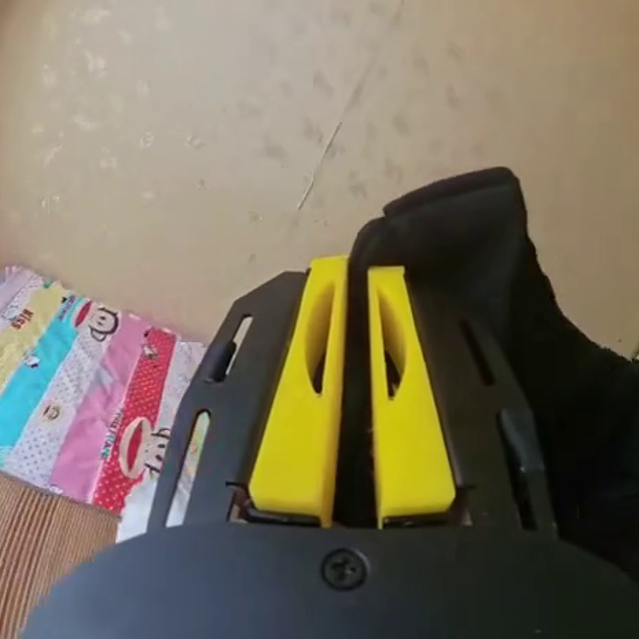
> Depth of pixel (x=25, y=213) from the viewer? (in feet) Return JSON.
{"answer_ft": 4.1}
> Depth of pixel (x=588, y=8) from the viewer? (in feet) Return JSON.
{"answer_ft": 3.0}
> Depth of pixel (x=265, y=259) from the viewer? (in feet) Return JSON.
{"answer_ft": 4.6}
